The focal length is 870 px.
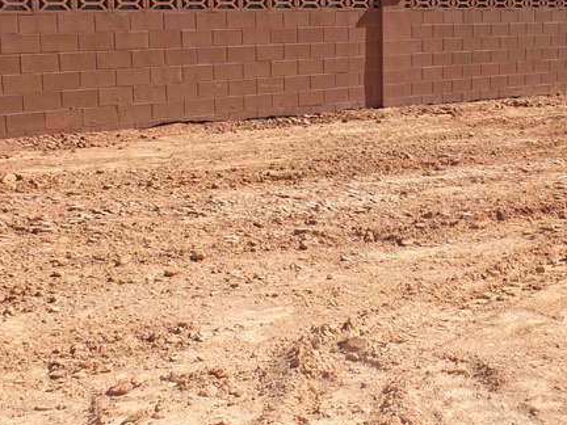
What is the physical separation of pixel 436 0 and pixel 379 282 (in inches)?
341

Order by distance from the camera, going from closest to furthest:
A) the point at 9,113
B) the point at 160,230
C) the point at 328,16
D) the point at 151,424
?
the point at 151,424, the point at 160,230, the point at 9,113, the point at 328,16

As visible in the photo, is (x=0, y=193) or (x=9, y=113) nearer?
(x=0, y=193)

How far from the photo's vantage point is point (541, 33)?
1482 cm

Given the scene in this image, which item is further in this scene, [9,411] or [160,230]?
[160,230]

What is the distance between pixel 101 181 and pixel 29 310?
300 cm

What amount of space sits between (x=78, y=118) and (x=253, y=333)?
6.45 metres

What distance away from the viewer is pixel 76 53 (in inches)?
433

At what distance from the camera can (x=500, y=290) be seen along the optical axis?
593 centimetres

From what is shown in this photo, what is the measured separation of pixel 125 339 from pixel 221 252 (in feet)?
5.14

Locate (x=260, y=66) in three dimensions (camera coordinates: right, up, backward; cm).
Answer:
(-30, 204, -1221)

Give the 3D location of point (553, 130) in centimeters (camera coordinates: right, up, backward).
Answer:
(371, 113, -1159)

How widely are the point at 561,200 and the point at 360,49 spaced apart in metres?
5.67

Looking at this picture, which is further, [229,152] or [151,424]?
[229,152]

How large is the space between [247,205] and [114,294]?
217cm

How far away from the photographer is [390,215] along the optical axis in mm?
7686

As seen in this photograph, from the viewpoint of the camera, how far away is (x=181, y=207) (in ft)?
25.9

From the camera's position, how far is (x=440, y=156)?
993 cm

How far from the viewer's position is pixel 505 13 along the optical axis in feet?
47.1

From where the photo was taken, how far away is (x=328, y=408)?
4.48 m

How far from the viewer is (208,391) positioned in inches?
186

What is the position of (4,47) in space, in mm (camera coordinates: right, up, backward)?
(-3161, 1911, -10551)

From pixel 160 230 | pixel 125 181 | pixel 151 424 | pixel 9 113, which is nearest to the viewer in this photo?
pixel 151 424
